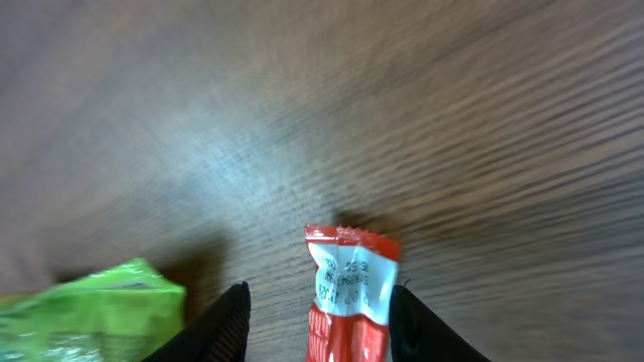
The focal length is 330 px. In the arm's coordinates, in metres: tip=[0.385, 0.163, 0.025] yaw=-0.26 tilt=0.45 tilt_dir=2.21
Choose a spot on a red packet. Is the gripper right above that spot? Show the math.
Red packet: at (356, 255)
Going straight down, the gripper lands at: (333, 280)
Gap right in the picture ≈ 0.007 m
Gap up in the picture ≈ 0.008 m
Picture right, in the arm's axes = (cos(yaw), sin(yaw)) = (cos(-0.26), sin(-0.26)) = (0.966, -0.257)
Picture up, in the arm's axes = (-sin(yaw), cos(yaw)) = (0.257, 0.966)
Move = gap right × picture right + gap up × picture up = 0.007 × (0.966, -0.257) + 0.008 × (0.257, 0.966) = (0.009, 0.006) m
Goal = tip + move = (0.385, 0.163) + (0.009, 0.006) = (0.394, 0.169) m
Distance to move = √(0.009² + 0.006²) = 0.011 m
Lined up (within 0.02 m)? 0.011 < 0.02, so yes
